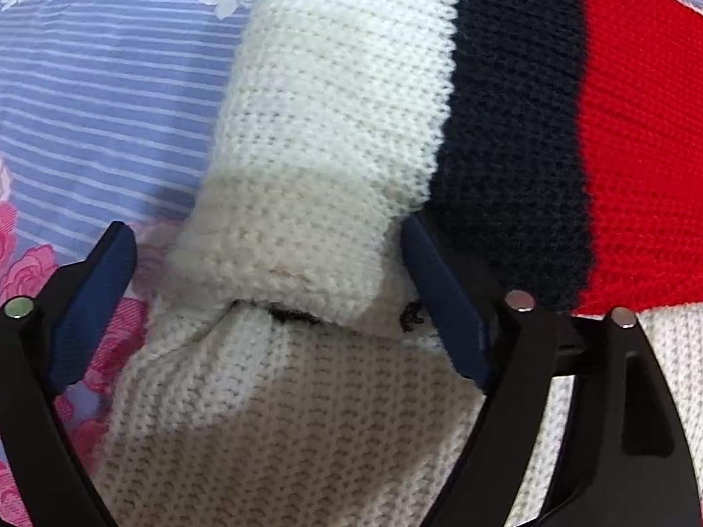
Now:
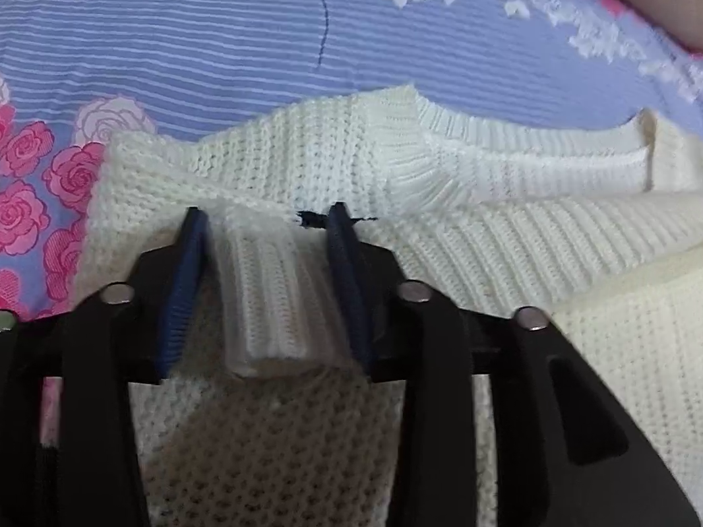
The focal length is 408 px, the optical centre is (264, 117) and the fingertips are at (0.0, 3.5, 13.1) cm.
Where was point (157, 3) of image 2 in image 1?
[210, 42]
